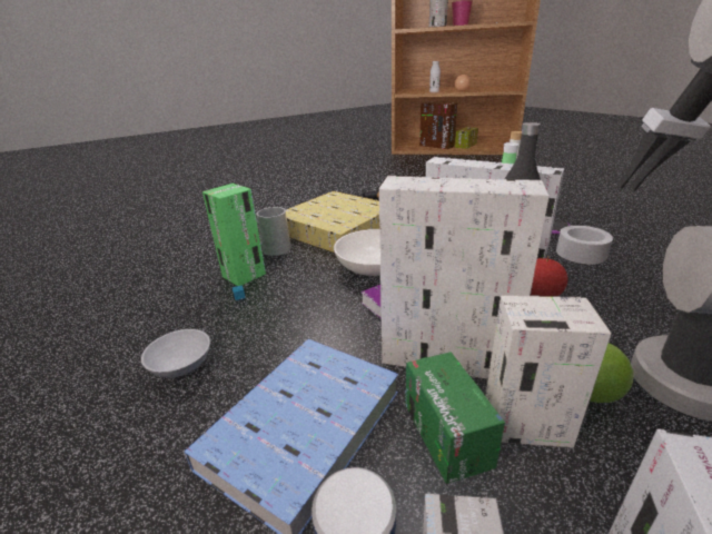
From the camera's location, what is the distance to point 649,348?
57.9 cm

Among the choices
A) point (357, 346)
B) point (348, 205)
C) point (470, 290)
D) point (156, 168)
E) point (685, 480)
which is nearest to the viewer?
point (685, 480)

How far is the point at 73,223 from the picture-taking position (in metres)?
1.252

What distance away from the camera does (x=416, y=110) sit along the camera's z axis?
202.2 cm

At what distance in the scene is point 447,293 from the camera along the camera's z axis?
53.7 cm

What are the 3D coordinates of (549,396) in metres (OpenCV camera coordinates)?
(0.219, 0.147, 0.449)

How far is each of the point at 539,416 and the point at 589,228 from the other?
2.050ft

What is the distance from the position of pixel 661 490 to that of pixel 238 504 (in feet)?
1.311

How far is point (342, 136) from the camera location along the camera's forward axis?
2336 mm

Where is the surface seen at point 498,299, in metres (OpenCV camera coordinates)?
(0.188, 0.043, 0.521)

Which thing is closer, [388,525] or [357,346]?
[388,525]

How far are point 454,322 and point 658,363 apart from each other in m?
0.289

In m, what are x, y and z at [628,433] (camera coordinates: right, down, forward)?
(0.341, 0.209, 0.497)

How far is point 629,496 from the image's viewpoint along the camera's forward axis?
35.4cm

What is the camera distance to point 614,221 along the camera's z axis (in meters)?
1.070

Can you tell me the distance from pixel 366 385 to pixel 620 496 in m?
0.306

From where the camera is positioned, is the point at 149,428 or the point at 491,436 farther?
the point at 149,428

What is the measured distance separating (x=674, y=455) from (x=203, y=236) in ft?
3.533

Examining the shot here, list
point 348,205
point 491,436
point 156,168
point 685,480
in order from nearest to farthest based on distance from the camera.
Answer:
point 685,480 → point 491,436 → point 348,205 → point 156,168

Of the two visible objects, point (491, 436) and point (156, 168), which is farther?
point (156, 168)

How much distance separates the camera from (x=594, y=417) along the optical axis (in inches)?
20.46

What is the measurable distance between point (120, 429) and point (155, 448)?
0.069 metres

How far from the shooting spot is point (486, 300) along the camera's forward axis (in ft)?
1.728
